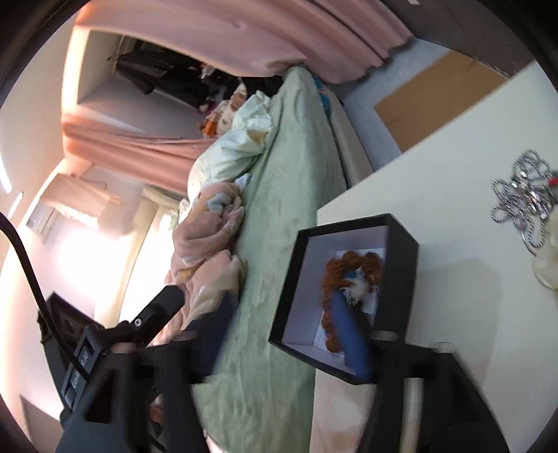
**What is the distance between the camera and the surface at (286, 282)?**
0.201 metres.

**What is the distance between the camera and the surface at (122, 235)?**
1.769 metres.

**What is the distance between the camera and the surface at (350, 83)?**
1.188 metres.

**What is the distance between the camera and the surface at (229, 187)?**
0.618 metres.

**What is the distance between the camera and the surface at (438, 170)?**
0.158 metres.

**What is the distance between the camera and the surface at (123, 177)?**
1.985 metres.

